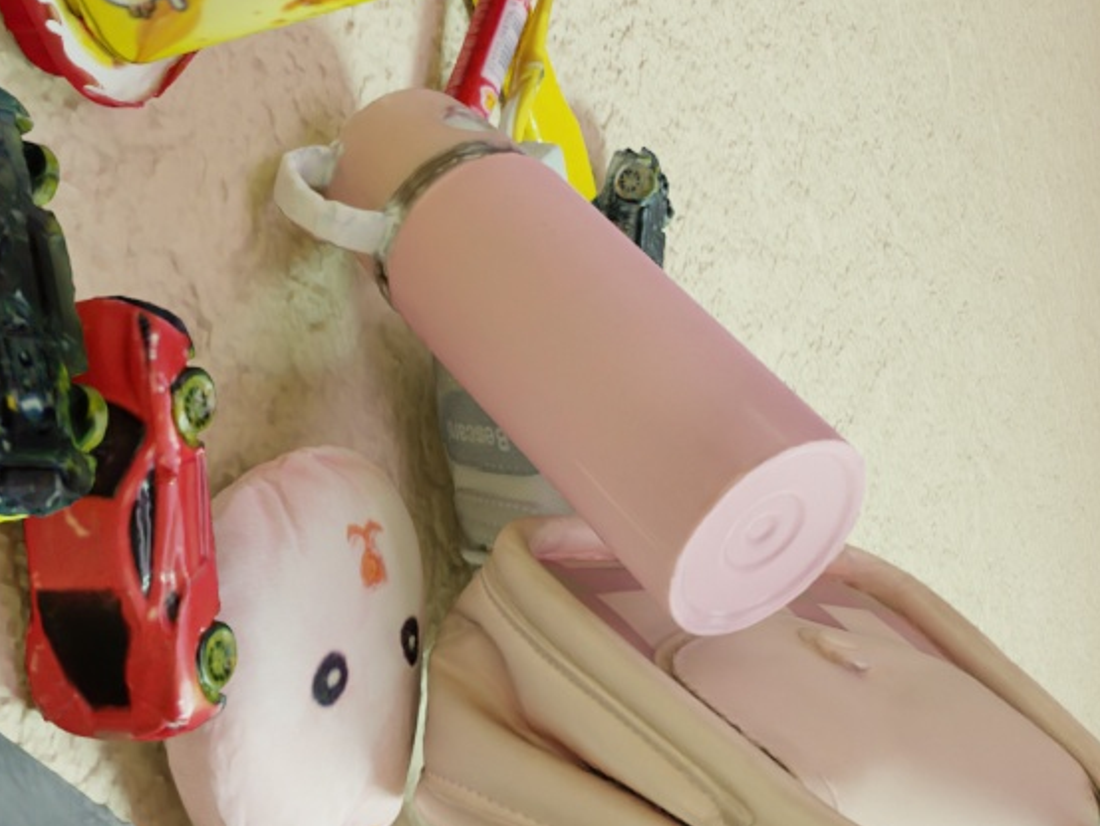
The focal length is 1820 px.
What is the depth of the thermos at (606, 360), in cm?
52.1
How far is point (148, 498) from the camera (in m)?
0.42
